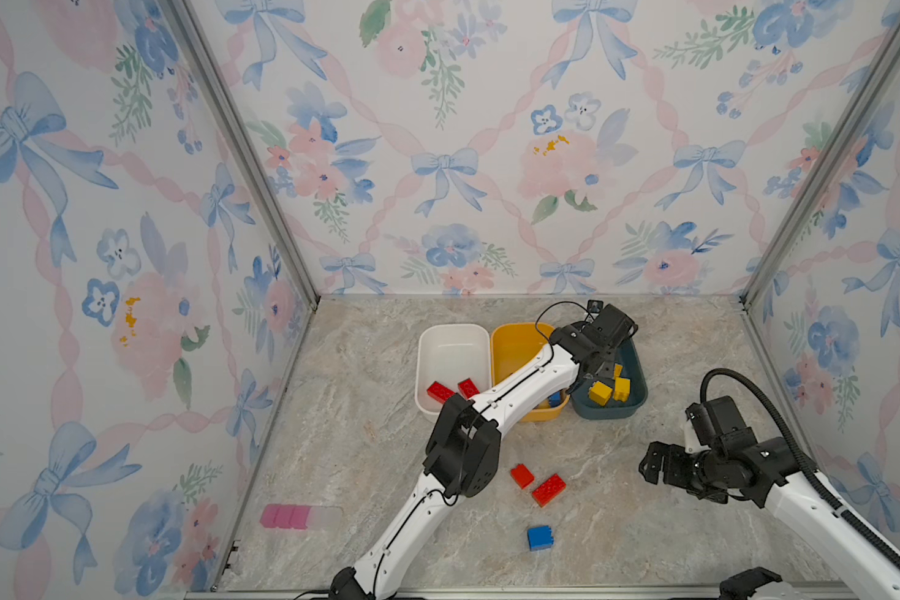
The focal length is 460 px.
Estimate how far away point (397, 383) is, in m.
1.061
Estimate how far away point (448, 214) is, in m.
1.074
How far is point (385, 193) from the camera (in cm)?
103.4
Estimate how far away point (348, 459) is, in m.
0.940
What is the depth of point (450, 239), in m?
1.133
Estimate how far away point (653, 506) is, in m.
0.885
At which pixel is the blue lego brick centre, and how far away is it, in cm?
(541, 537), 84.4 cm
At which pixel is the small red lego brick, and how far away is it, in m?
(523, 477), 0.913 m
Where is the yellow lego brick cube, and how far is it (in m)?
(600, 393), 1.012 m
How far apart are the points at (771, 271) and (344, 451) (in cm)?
111.0
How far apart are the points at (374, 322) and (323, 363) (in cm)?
16.4
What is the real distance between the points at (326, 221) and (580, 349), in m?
0.722
